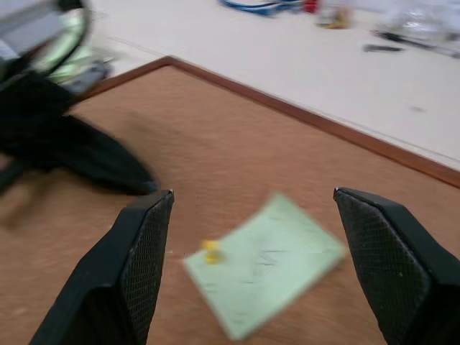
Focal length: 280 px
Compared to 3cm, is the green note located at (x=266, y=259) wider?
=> yes
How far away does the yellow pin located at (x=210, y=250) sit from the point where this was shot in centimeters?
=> About 16.1cm.
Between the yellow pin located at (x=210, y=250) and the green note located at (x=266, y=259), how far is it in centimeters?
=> It comes to 3.2cm.
